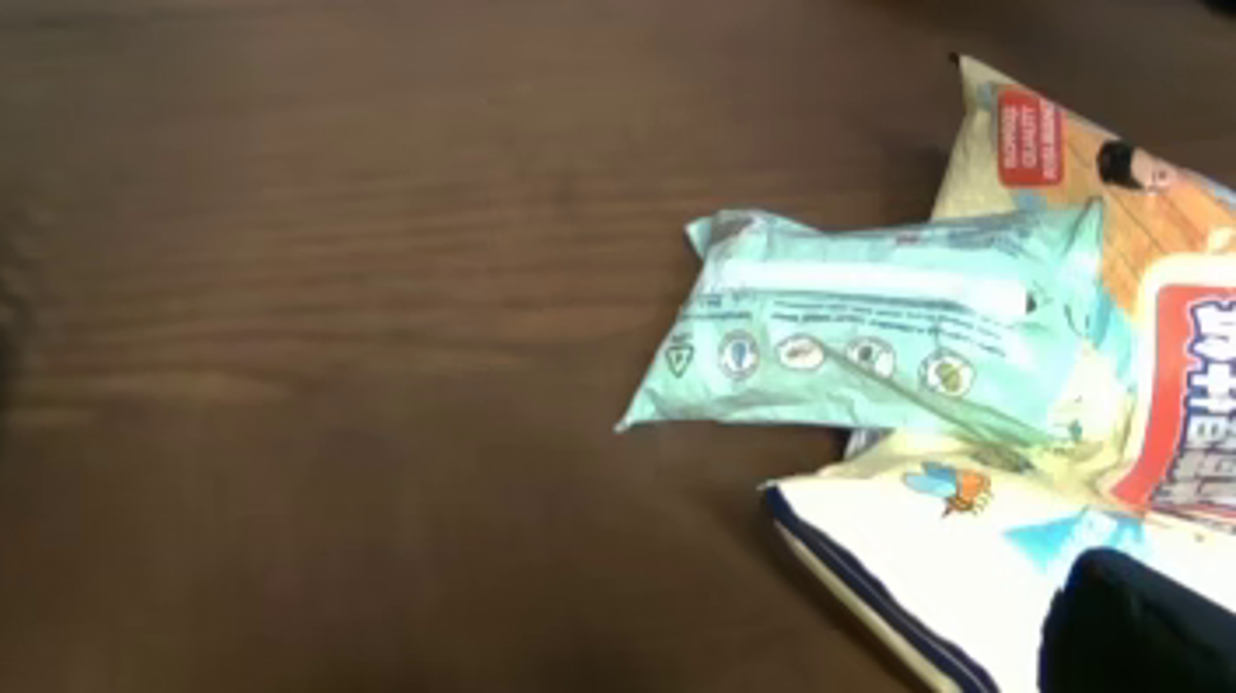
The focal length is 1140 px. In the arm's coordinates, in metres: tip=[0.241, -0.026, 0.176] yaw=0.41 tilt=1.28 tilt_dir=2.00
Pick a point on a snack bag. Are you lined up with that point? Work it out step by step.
Snack bag: at (1223, 474)
Where the gripper would land if it went straight down: below the image
Gap right in the image ≈ 0.156 m
Gap up in the image ≈ 0.101 m
Image right, in the arm's axes = (cos(yaw), sin(yaw)) = (cos(0.41), sin(0.41)) = (0.917, 0.399)
Image up, in the arm's axes = (-sin(yaw), cos(yaw)) = (-0.399, 0.917)
Move = gap right × image right + gap up × image up = 0.156 × (0.917, 0.399) + 0.101 × (-0.399, 0.917) = (0.103, 0.155) m
New position = tip + move = (0.241, -0.026) + (0.103, 0.155) = (0.344, 0.129) m
Distance to move = √(0.103² + 0.155²) = 0.186 m
Lined up (within 0.02 m)? 0.186 ≥ 0.02, so no
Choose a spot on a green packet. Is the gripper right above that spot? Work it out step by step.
Green packet: at (919, 327)
Where the gripper would land if it went straight down: below the image
Gap right in the image ≈ 0.097 m
Gap up in the image ≈ 0.141 m
Image right, in the arm's axes = (cos(yaw), sin(yaw)) = (cos(0.41), sin(0.41)) = (0.917, 0.399)
Image up, in the arm's axes = (-sin(yaw), cos(yaw)) = (-0.399, 0.917)
Move = gap right × image right + gap up × image up = 0.097 × (0.917, 0.399) + 0.141 × (-0.399, 0.917) = (0.033, 0.168) m
New position = tip + move = (0.241, -0.026) + (0.033, 0.168) = (0.274, 0.142) m
Distance to move = √(0.033² + 0.168²) = 0.171 m
Lined up (within 0.02 m)? 0.171 ≥ 0.02, so no
